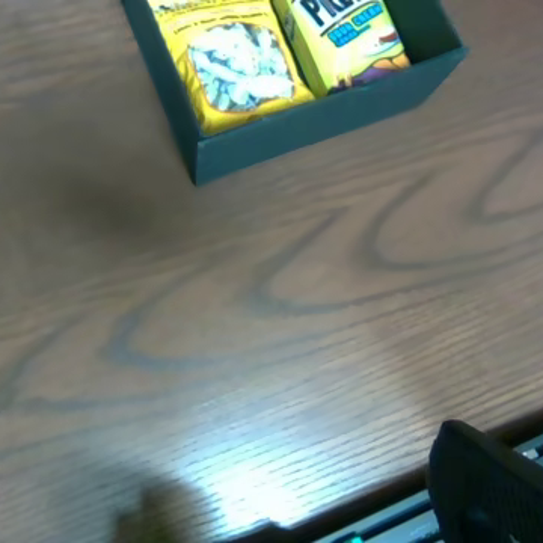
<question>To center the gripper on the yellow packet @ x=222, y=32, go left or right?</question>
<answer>right</answer>
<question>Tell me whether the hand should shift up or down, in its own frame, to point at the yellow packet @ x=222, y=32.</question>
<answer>up</answer>
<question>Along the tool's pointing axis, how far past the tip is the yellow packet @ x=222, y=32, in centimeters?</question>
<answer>34.6 cm</answer>
